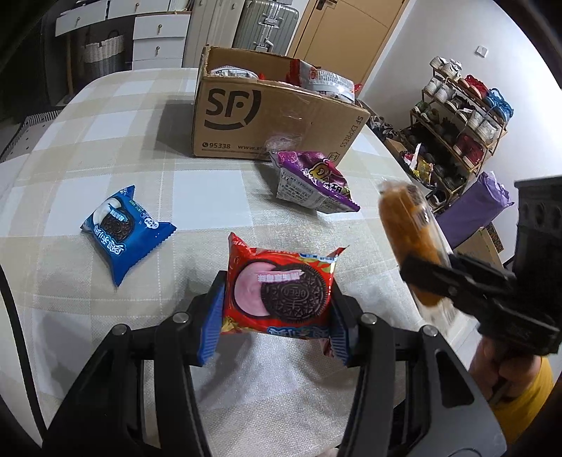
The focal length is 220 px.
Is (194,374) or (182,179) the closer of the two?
(194,374)

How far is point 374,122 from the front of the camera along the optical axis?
193.1cm

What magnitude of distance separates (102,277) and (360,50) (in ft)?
9.905

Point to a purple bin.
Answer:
(474, 211)

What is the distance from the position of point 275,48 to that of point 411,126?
4.909 ft

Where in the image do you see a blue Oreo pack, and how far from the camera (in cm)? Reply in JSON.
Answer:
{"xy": [123, 229], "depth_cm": 15.5}

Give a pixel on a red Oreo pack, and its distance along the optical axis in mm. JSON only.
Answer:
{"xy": [279, 288], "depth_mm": 97}

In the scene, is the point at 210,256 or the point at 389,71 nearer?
the point at 210,256

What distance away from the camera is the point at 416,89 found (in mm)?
1715

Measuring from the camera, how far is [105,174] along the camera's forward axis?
0.213 m

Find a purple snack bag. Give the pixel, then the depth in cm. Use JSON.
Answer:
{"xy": [313, 181], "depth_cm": 23.9}

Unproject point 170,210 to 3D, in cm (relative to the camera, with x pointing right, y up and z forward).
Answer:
(-11.6, 1.3, 21.9)

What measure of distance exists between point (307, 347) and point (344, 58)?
2.874m

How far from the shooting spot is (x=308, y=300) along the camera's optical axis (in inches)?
3.73

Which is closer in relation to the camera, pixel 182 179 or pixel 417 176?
pixel 182 179

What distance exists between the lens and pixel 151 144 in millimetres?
266

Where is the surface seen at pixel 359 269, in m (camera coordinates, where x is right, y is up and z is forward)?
(0.106, -0.060, 0.256)

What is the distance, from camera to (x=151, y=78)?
1.284 ft

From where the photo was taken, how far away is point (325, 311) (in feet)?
0.306

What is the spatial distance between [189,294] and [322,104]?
25.8cm

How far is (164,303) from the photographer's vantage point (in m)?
0.165

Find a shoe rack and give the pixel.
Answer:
[457, 134]

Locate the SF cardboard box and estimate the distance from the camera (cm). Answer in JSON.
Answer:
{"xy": [281, 116], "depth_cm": 24.3}
